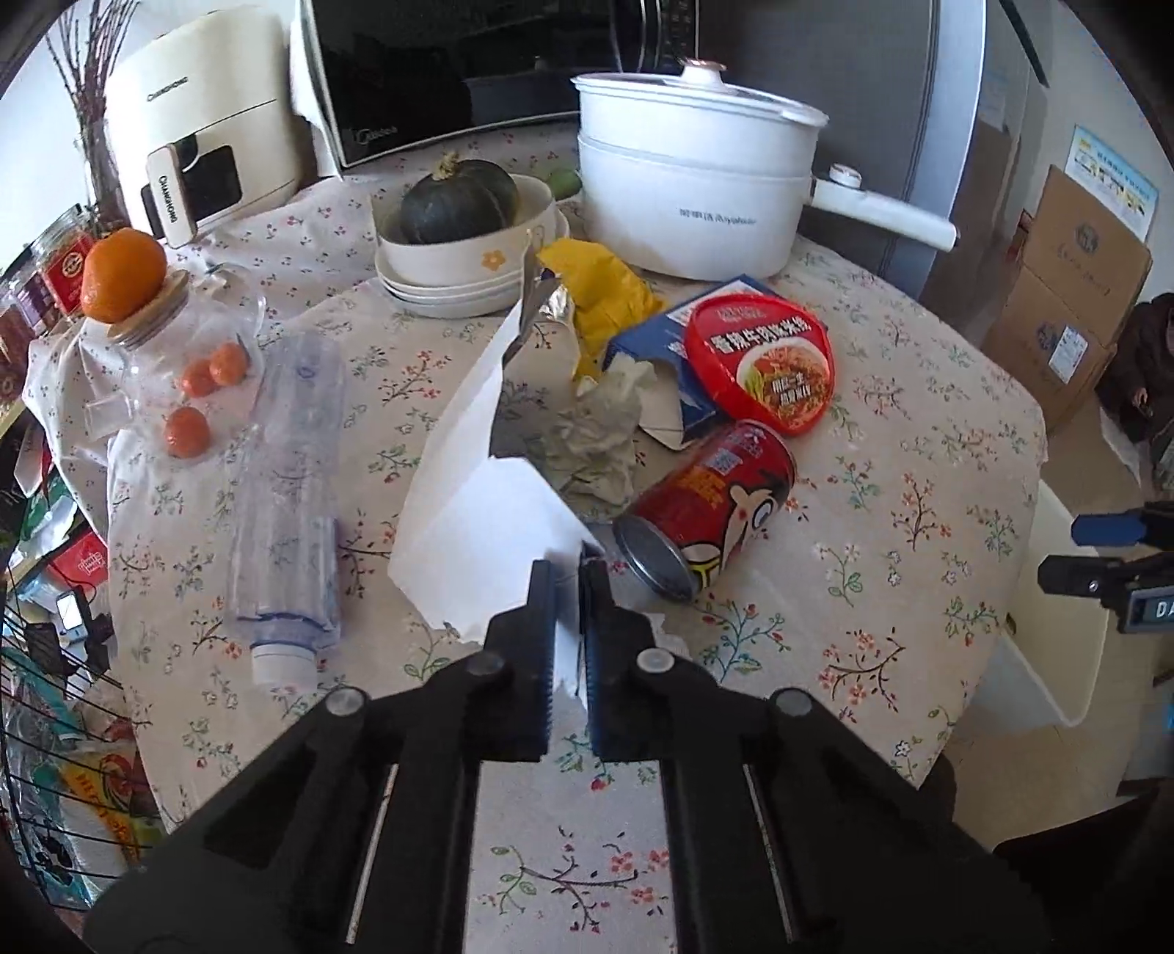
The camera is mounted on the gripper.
Which way in the image, up or down, should the robot move the white electric pot near 698,183 to put it at the red drink can near 679,534?
(A) down (B) up

(A)

When the dark squash near 467,200 is moved to the white electric pot near 698,183, does it go right or left in the photo?
(A) left (B) right

(B)

If the red drink can near 679,534 were picked up and set down at the dark squash near 467,200, which way would it have moved across the image: left or right?
(A) left (B) right

(A)

Is the width of the red drink can near 679,534 shorter than 8 cm?
(A) No (B) Yes

(B)

